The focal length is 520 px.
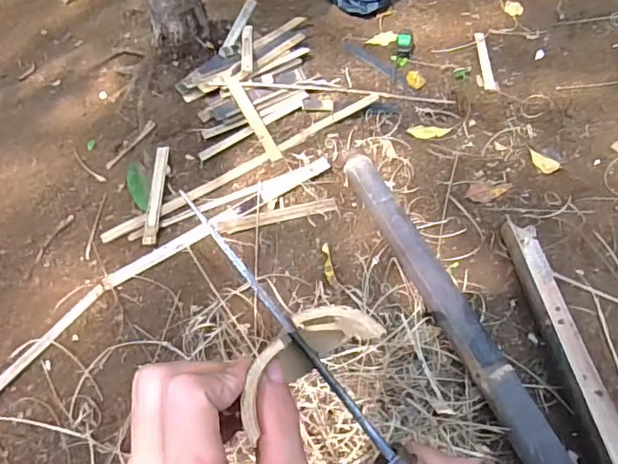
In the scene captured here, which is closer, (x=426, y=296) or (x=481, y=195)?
(x=426, y=296)

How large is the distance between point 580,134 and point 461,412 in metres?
0.739

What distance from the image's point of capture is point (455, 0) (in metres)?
1.589

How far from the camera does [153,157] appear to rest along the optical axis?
1153 millimetres

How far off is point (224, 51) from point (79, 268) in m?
0.585

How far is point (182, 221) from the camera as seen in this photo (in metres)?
1.058

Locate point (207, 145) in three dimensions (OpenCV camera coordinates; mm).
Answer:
(-221, -189, 1149)

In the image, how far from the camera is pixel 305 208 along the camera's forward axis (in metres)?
1.028

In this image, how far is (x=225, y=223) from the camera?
1.010 m

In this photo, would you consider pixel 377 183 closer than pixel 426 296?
No

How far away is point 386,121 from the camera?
1.186 metres

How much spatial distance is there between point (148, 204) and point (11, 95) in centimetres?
65.2

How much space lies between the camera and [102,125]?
1.256 meters

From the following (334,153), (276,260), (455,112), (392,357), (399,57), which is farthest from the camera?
(399,57)

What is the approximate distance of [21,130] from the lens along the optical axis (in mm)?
1316

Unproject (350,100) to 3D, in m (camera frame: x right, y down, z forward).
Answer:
(0.095, -0.298, 1.171)

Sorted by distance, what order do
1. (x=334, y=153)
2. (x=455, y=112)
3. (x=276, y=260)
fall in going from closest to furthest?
(x=276, y=260) < (x=334, y=153) < (x=455, y=112)

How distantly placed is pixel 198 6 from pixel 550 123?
2.824 ft

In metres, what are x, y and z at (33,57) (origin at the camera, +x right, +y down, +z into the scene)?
(-0.800, -0.510, 1.553)

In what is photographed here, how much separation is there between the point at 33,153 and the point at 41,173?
0.080 m

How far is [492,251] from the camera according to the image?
3.256 ft

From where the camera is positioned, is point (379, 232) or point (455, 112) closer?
point (379, 232)

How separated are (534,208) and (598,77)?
51.9 cm
